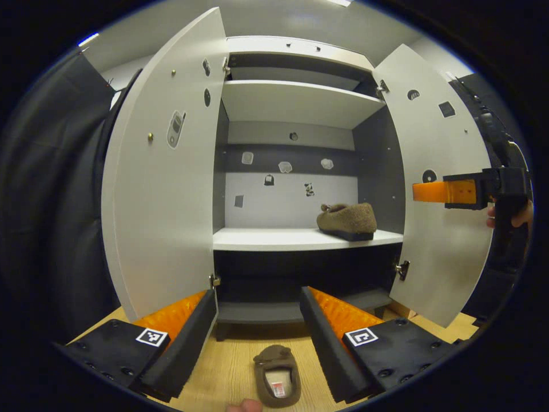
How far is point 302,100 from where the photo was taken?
1.692 ft

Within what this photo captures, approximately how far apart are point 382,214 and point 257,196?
47.5 cm

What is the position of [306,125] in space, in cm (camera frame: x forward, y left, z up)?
(70.9, -14.3, 39.2)

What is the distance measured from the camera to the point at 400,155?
1.425ft

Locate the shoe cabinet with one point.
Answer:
[293,103]

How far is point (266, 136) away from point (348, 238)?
548 mm

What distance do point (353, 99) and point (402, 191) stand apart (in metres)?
0.36

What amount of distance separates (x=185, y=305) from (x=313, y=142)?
0.77 m

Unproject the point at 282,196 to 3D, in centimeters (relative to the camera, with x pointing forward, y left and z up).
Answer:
(72.9, -3.4, 4.3)

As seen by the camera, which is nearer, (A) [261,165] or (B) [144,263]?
(B) [144,263]

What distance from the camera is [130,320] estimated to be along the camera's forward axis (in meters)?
0.10

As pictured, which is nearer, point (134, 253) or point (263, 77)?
point (134, 253)

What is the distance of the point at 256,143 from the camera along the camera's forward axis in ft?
2.28

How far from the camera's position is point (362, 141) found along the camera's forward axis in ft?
2.12

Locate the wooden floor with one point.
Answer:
(230, 372)

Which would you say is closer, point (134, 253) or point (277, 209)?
point (134, 253)

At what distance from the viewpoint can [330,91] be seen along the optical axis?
43.3 cm

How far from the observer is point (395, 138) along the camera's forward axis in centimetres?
44.3

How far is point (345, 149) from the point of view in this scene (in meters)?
0.74
